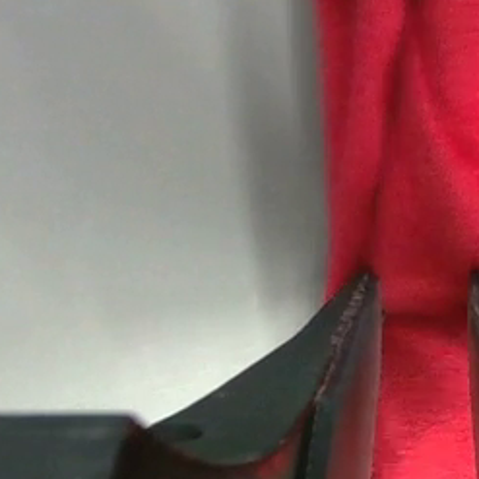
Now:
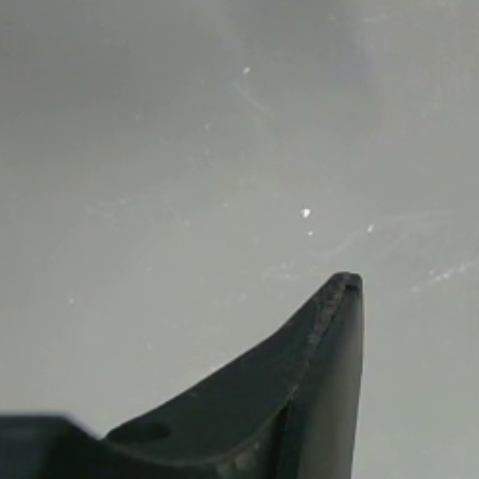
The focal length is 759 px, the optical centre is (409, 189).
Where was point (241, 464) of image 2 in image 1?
on the gripper
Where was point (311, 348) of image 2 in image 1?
on the gripper
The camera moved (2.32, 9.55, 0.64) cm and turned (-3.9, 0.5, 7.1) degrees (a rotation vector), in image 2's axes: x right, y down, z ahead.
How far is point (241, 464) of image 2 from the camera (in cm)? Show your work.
In image 1: it moves with the camera, so can't triangulate
Depth by eye ≈ 5.8 cm
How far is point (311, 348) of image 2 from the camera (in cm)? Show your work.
In image 1: it moves with the camera, so can't triangulate
Depth by eye ≈ 10.2 cm
